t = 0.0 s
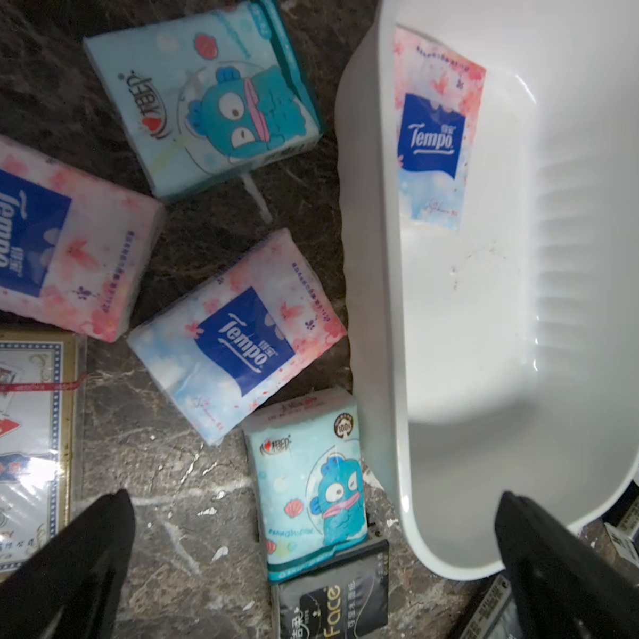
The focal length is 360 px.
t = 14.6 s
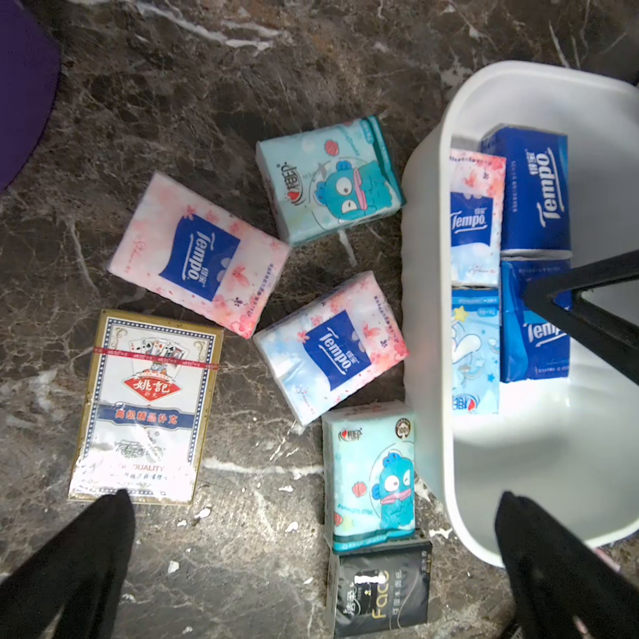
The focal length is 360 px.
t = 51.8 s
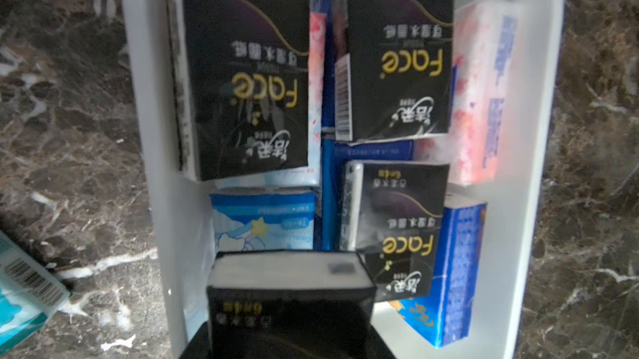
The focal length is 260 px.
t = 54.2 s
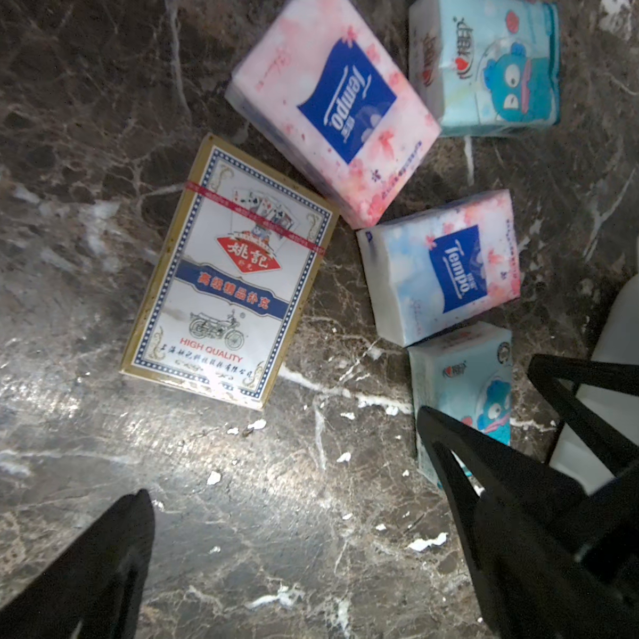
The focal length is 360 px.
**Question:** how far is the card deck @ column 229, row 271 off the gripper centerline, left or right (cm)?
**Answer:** 3.6 cm left to line up with the card deck @ column 229, row 271.

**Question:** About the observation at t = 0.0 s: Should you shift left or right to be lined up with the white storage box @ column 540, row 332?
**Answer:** The answer is right.

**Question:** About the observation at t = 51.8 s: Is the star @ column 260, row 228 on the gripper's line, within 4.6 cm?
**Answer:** Yes.

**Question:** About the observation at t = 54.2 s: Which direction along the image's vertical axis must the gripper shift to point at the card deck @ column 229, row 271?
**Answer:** Looks like up.

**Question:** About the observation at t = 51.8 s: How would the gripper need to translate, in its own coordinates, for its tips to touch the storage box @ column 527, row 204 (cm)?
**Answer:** About 11.0 cm right, 2.7 cm up and 4.2 cm forward.

